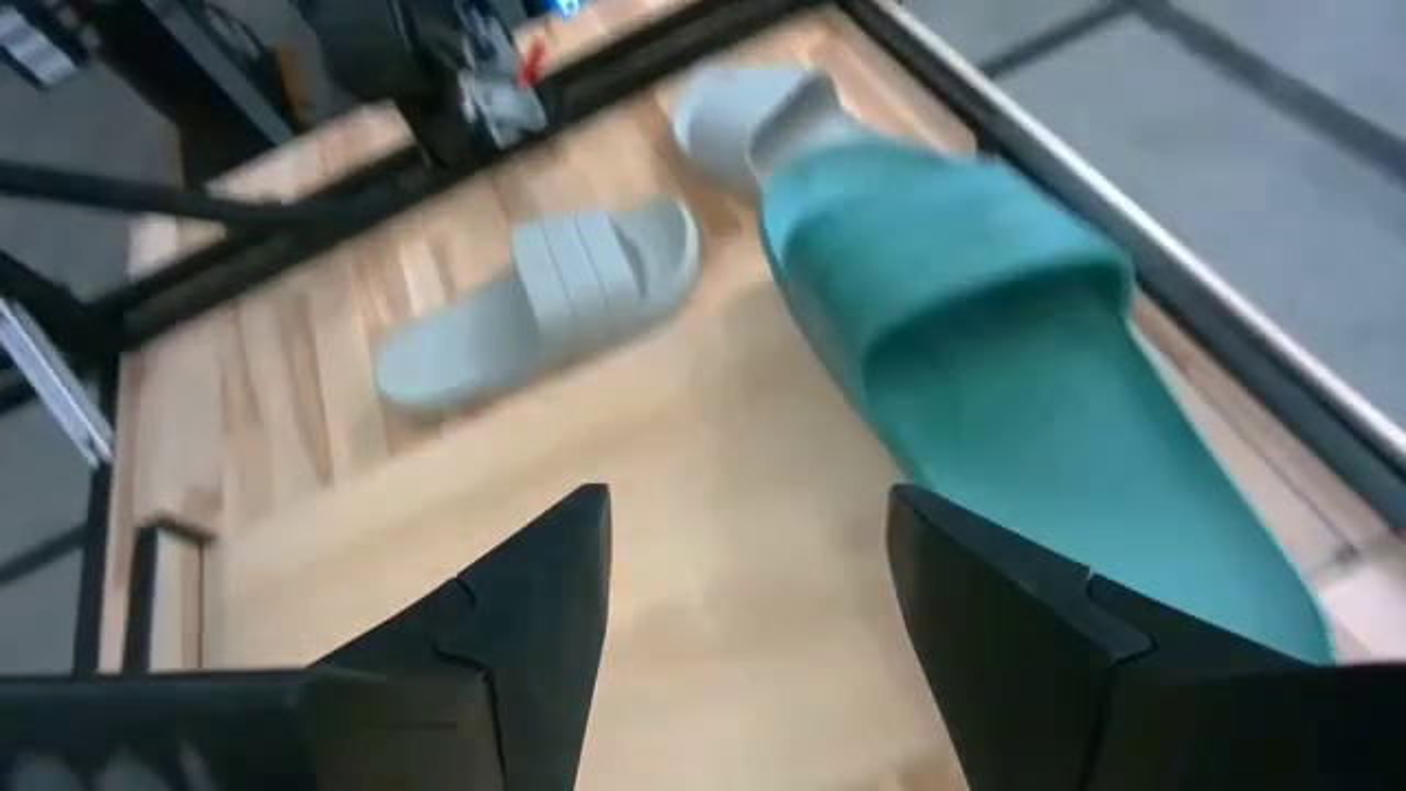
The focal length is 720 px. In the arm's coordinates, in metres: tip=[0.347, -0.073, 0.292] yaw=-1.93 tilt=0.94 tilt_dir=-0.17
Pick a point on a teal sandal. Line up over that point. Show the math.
Teal sandal: at (1033, 376)
Going straight down, the gripper lands at: (848, 684)
Error right in the image: about 0.075 m
Error up in the image: about 0.096 m
Image right, in the arm's axes = (cos(yaw), sin(yaw)) = (cos(-1.93), sin(-1.93)) = (-0.352, -0.936)
Image up, in the arm's axes = (-sin(yaw), cos(yaw)) = (0.936, -0.352)
Move = error right * image right + error up * image up = 0.075 * (-0.352, -0.936) + 0.096 * (0.936, -0.352) = (0.063, -0.104) m
New position = tip + move = (0.347, -0.073) + (0.063, -0.104) = (0.410, -0.177) m
Length of the move = sqrt(0.063^2 + (-0.104)^2) = 0.122 m
Lined up already (within 0.02 m)? 0.122 >= 0.02, so no
